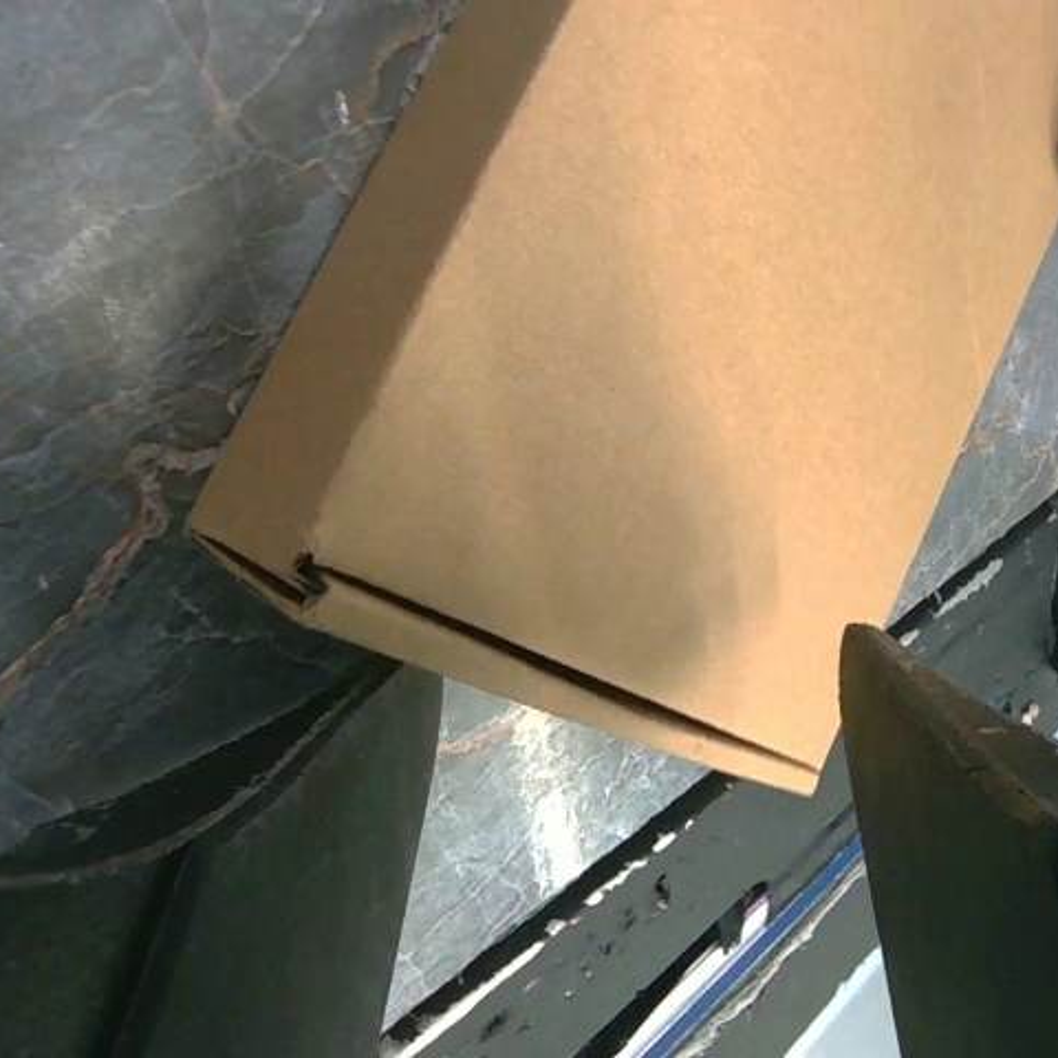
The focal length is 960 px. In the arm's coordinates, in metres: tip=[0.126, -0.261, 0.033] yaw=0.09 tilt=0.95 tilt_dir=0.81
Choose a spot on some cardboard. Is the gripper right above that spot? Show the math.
Cardboard: at (589, 457)
Where the gripper would land: (635, 650)
Offset right in the picture ≈ -0.012 m
Offset up in the picture ≈ 0.034 m
Picture right, in the arm's axes = (cos(yaw), sin(yaw)) = (cos(0.09), sin(0.09)) = (0.996, 0.090)
Picture up, in the arm's axes = (-sin(yaw), cos(yaw)) = (-0.090, 0.996)
Move = offset right × picture right + offset up × picture up = -0.012 × (0.996, 0.090) + 0.034 × (-0.090, 0.996) = (-0.015, 0.033) m
Goal = tip + move = (0.126, -0.261) + (-0.015, 0.033) = (0.111, -0.228) m
Length of the move = √((-0.015)² + 0.033²) = 0.036 m
Lined up (within 0.02 m)? 0.036 ≥ 0.02, so no
